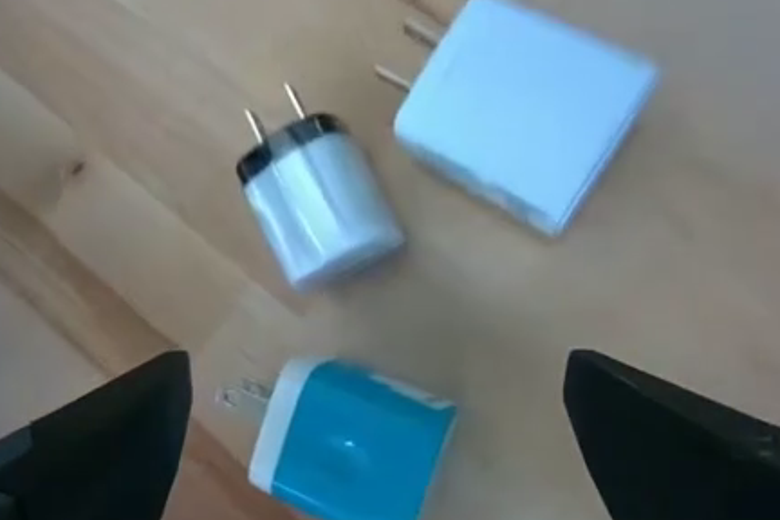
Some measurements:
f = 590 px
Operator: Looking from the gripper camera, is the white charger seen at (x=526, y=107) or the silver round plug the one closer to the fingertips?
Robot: silver round plug
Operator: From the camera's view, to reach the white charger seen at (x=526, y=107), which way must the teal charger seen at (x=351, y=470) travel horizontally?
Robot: right
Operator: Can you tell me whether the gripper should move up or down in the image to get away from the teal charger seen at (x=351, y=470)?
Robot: up
